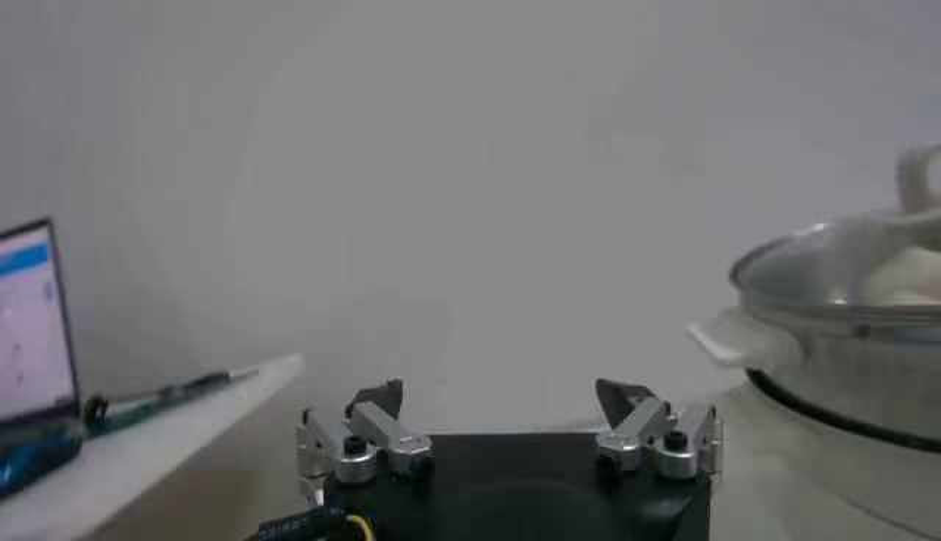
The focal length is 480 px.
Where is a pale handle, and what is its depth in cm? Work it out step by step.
Location: (743, 343)
Edge pixels: (694, 338), (796, 338)
Size in the image = 796 - 694 = 102 px
Physical size ≈ 6.3 cm
Distance from the camera = focal length × physical size / size in the image = 480 × 6.3 / 102 = 29.6 cm
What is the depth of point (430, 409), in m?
0.684
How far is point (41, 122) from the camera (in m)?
0.692
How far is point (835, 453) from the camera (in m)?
0.273
